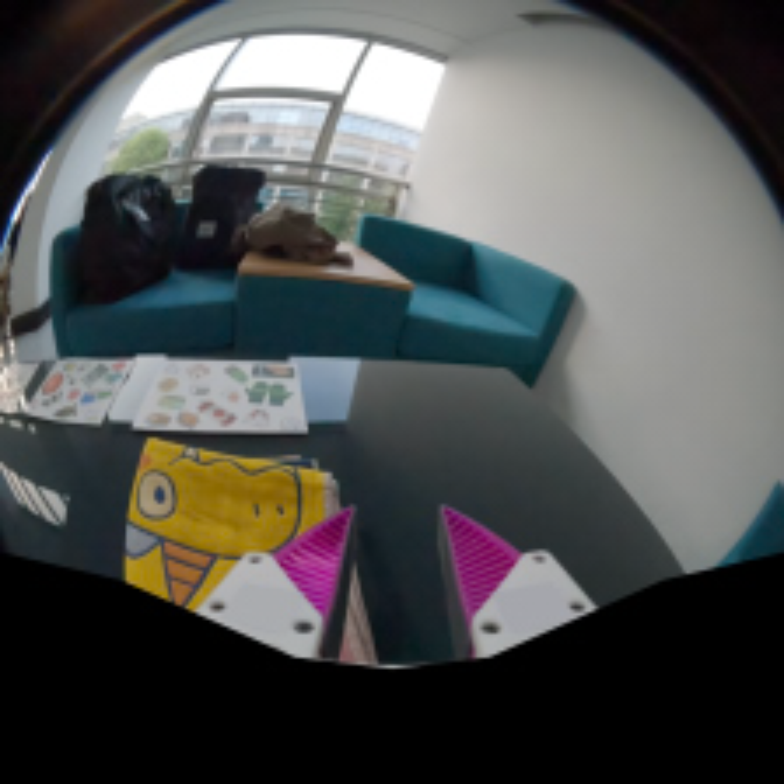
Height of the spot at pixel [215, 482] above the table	3 centimeters
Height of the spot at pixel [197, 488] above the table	3 centimeters
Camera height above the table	23 centimeters
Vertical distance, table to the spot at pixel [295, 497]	2 centimeters
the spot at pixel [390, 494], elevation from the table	0 centimeters
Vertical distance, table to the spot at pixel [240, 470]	3 centimeters
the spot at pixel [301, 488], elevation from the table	2 centimeters
